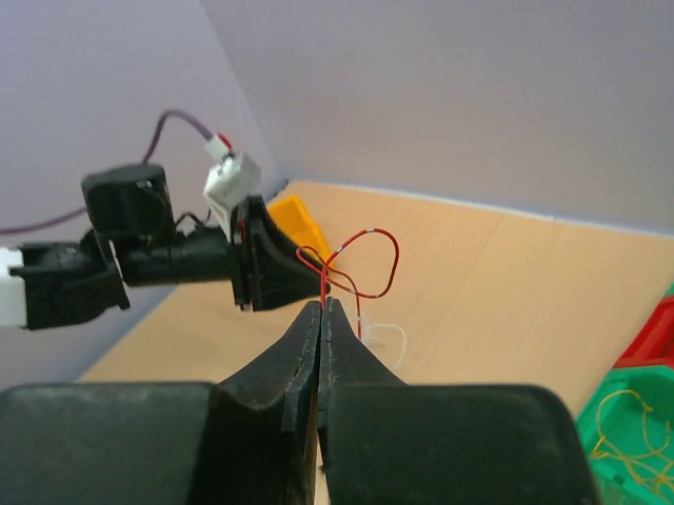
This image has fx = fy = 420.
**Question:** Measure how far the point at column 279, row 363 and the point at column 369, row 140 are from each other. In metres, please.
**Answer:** 0.734

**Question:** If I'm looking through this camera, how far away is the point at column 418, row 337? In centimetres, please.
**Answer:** 56.4

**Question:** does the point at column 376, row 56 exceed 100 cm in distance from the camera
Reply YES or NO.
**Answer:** NO

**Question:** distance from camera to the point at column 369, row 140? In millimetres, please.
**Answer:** 779

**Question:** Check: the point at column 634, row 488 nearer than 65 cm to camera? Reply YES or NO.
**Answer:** YES

